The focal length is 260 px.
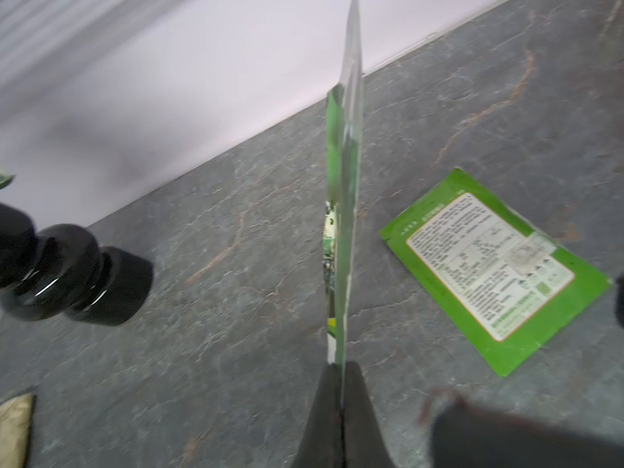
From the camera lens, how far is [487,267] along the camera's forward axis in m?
0.21

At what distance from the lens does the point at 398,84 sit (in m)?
0.35

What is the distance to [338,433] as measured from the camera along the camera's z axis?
64mm

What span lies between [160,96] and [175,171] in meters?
0.12

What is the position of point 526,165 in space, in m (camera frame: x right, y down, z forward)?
(0.203, -0.061, 0.232)

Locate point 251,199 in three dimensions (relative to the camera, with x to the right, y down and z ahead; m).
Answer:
(-0.081, -0.044, 0.372)

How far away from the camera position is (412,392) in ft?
0.67

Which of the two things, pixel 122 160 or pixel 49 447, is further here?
pixel 122 160

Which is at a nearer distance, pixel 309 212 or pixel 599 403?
pixel 599 403

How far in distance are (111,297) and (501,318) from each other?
16.43 inches

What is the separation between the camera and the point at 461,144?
271mm

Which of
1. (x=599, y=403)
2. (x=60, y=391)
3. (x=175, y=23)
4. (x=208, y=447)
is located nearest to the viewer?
(x=599, y=403)

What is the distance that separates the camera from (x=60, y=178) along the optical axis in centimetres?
47.9

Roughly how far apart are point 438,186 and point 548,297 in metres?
0.13

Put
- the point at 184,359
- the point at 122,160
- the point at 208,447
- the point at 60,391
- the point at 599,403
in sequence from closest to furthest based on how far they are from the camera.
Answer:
1. the point at 599,403
2. the point at 208,447
3. the point at 184,359
4. the point at 60,391
5. the point at 122,160

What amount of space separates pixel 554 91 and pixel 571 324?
22.1 centimetres

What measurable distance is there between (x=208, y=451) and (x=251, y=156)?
33.9 centimetres

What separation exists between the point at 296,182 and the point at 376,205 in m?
0.12

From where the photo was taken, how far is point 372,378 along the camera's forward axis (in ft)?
0.72

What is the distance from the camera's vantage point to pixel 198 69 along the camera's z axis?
376 millimetres

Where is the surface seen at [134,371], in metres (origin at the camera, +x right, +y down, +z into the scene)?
(-0.206, 0.152, 0.332)

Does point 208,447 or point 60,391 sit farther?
point 60,391

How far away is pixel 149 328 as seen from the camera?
35.1 cm
